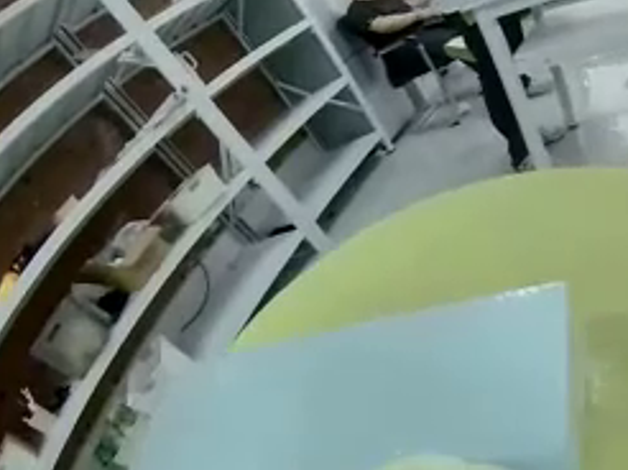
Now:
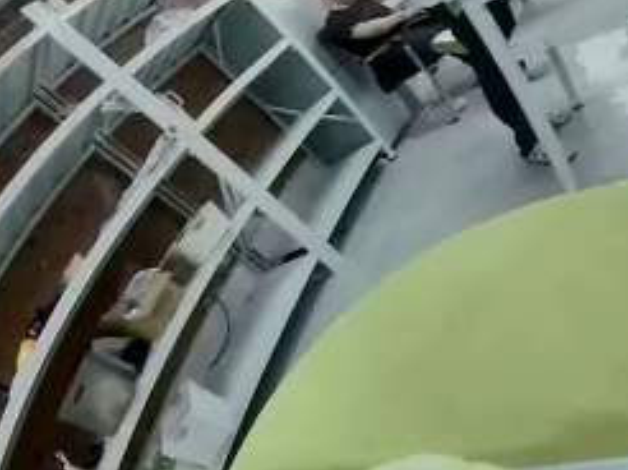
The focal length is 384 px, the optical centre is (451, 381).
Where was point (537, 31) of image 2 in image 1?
[541, 50]
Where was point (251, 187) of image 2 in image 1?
[250, 158]
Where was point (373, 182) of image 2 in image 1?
[368, 171]
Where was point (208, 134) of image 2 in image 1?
[216, 99]
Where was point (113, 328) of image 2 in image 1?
[95, 274]
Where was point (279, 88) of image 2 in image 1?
[292, 66]
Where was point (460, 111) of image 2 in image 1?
[462, 115]
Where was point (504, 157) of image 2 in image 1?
[495, 165]
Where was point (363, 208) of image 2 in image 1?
[355, 194]
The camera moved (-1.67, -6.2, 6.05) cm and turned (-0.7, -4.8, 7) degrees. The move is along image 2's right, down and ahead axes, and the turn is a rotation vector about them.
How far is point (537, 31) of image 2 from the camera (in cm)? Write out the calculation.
Same point in image 1: (541, 50)
Lens distortion: too large to triangulate
Depth ≈ 83.6 cm
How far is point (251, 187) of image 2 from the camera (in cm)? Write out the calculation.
Same point in image 1: (250, 158)
Lens distortion: too large to triangulate
Depth ≈ 159.2 cm
